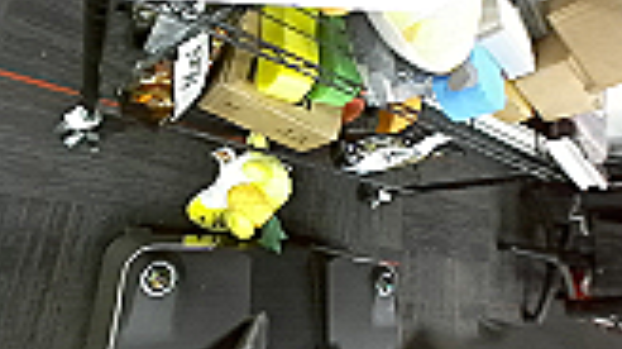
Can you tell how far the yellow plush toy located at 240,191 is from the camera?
About 0.746 meters

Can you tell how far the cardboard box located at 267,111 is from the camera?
About 0.675 meters

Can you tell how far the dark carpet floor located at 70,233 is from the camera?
About 0.732 meters

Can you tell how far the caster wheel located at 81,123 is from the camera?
About 0.700 meters

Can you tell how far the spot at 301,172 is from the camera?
About 1.111 meters

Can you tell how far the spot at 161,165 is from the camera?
About 0.861 meters

